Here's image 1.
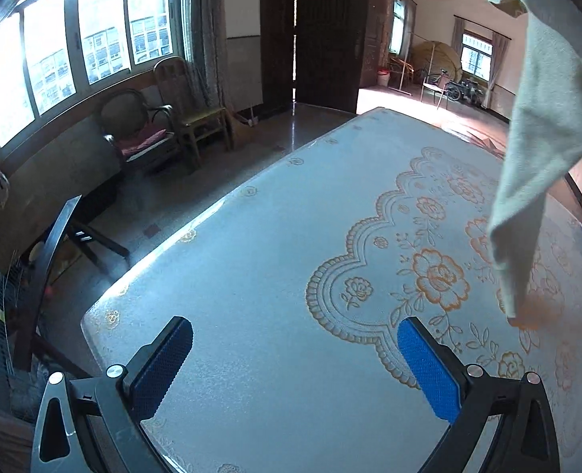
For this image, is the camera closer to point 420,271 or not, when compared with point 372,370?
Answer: No.
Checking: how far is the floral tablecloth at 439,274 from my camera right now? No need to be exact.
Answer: 27 cm.
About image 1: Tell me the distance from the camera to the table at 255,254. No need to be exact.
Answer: 30 cm.
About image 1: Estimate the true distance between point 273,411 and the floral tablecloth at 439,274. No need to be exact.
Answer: 25 cm.
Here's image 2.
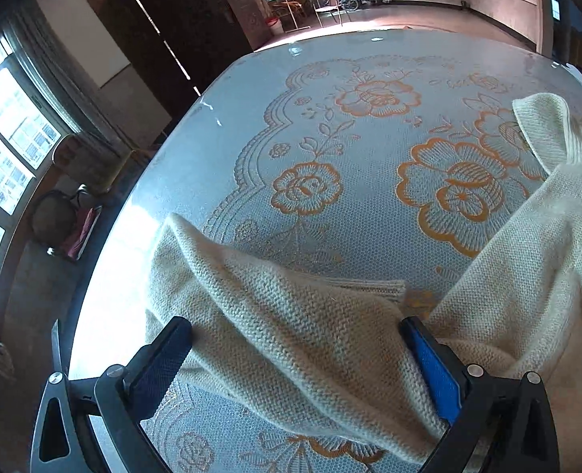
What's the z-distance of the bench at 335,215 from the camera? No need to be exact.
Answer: 17 cm.
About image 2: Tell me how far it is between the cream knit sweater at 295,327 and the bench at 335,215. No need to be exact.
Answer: 9 cm.
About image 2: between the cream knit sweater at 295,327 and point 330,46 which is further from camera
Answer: Point 330,46.
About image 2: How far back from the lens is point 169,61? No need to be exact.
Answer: 207 cm.
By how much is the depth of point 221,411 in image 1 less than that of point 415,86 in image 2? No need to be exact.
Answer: 5 cm.
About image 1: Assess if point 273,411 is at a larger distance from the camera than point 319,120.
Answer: No.
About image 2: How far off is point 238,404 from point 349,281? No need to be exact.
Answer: 10 cm.
